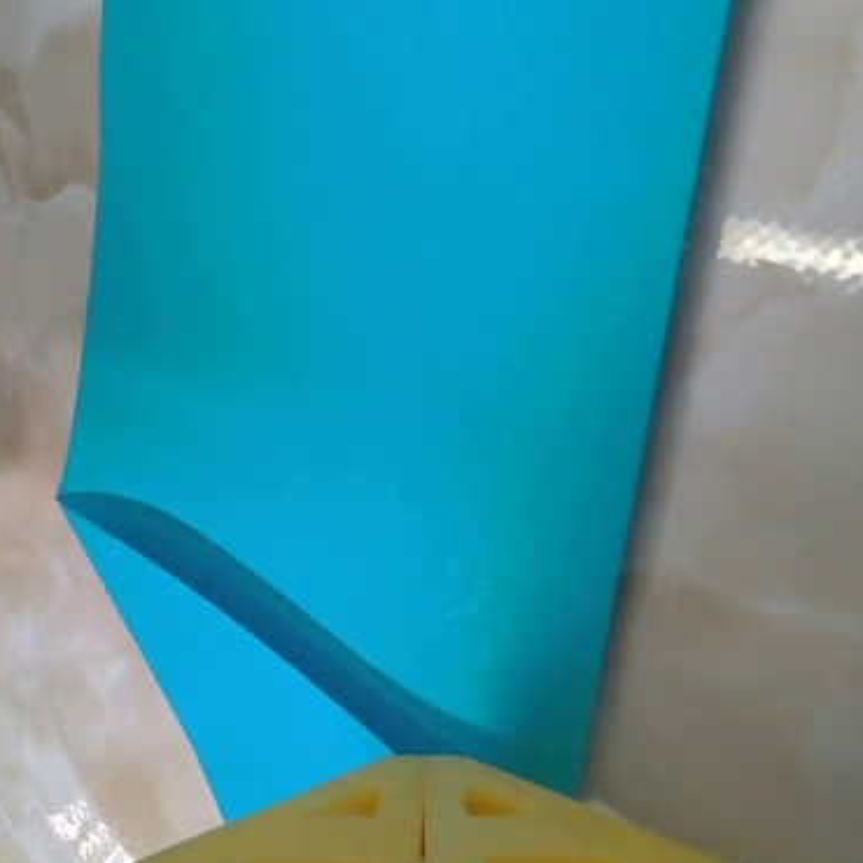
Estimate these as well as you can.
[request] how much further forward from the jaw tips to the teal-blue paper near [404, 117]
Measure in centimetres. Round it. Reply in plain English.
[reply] Depth-wise, along the approach, the teal-blue paper near [404, 117] lies in front of the fingers by 4 centimetres.
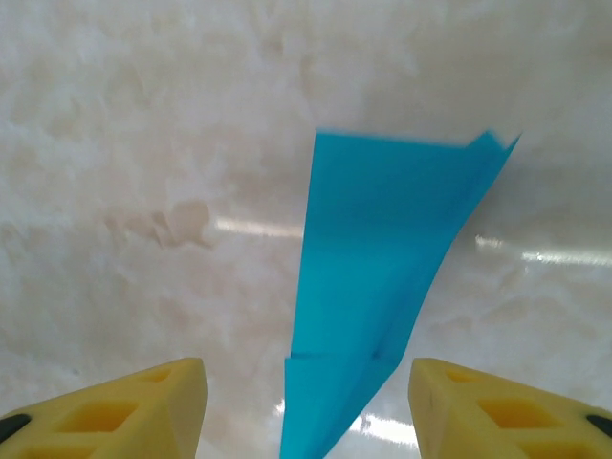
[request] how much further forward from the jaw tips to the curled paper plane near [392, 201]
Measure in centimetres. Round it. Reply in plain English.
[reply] Depth-wise, along the approach, the curled paper plane near [392, 201] lies in front of the fingers by 10 centimetres.
